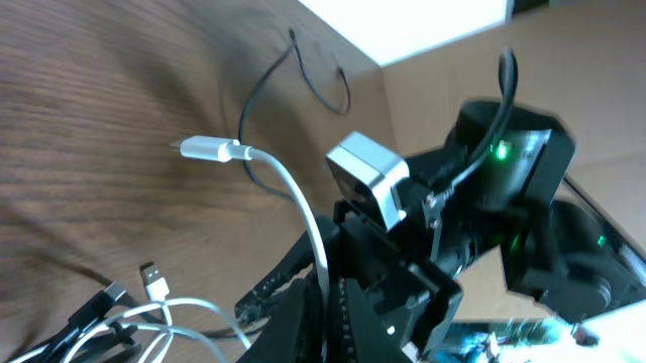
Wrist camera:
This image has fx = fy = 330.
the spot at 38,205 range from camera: 20.1 cm
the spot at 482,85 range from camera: 90.7 cm
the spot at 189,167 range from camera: 30.9 cm
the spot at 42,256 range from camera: 19.8 cm
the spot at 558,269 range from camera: 20.9 cm
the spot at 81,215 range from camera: 22.1 cm
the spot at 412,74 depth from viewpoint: 99.0 cm
